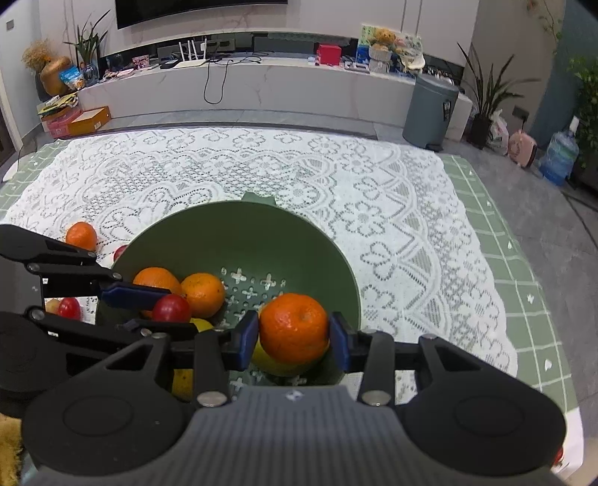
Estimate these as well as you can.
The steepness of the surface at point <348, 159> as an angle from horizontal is 0 deg.
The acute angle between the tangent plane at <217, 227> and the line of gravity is 19 deg.
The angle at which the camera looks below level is 48 deg.
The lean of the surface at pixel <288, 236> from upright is 17 deg.
